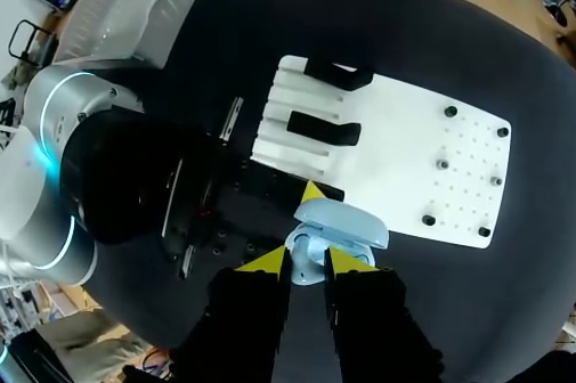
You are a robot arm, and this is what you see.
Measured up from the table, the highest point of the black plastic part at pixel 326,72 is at four centimetres.
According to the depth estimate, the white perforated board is twenty-four centimetres from the camera.
